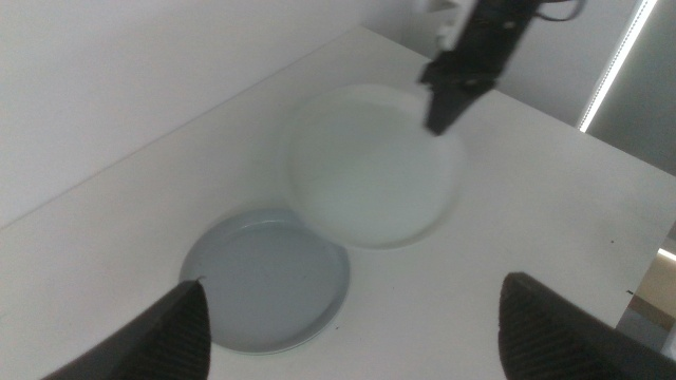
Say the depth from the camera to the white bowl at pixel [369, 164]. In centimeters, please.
50.2 cm
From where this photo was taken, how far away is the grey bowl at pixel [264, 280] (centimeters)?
55.7 cm
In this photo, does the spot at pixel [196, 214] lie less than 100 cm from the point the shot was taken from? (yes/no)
Yes
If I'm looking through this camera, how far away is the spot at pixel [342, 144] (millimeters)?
513 mm
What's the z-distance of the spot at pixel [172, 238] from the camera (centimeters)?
60.5 cm
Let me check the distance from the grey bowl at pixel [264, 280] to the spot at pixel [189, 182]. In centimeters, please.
20.1 cm
